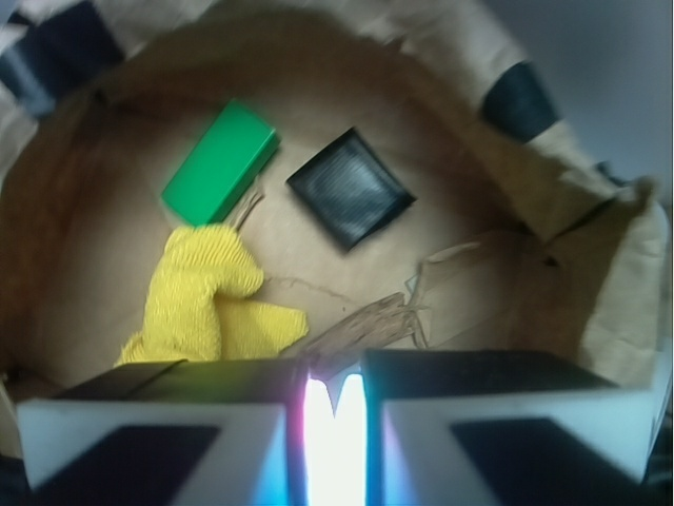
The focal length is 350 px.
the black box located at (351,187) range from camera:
16.5 centimetres
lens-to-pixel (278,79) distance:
16.8 centimetres
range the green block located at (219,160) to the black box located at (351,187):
6.5 centimetres
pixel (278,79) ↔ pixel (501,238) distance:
13.9 centimetres
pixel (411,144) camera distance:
17.6 centimetres
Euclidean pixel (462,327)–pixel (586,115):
13.4 centimetres
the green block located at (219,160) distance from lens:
16.8 centimetres
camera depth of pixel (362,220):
16.5 centimetres
